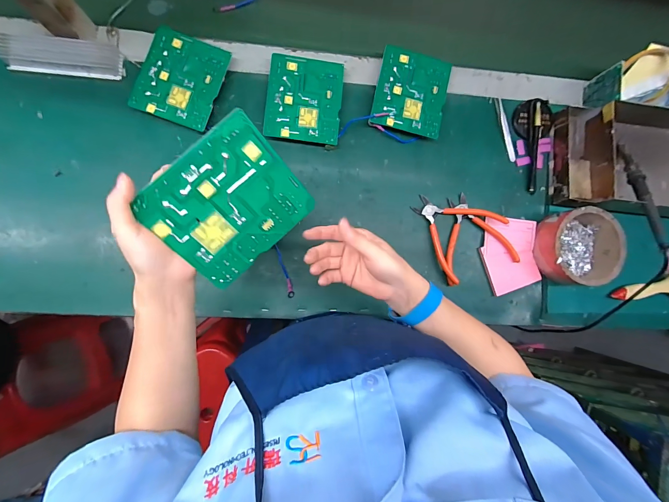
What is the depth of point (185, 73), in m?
0.45
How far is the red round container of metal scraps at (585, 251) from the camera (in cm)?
49.8
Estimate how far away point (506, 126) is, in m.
0.53
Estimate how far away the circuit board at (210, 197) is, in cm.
28.7
